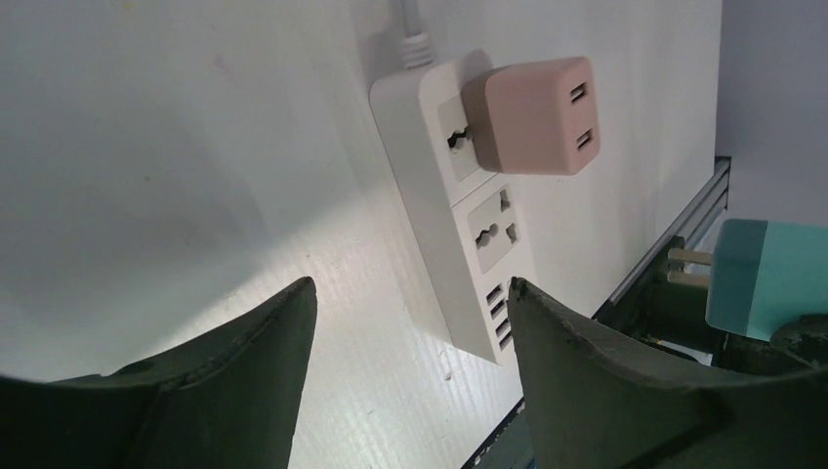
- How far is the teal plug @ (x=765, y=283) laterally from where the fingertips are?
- Right 4.7 in
